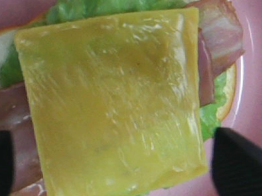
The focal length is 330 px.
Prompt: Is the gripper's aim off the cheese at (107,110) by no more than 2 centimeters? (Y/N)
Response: Y

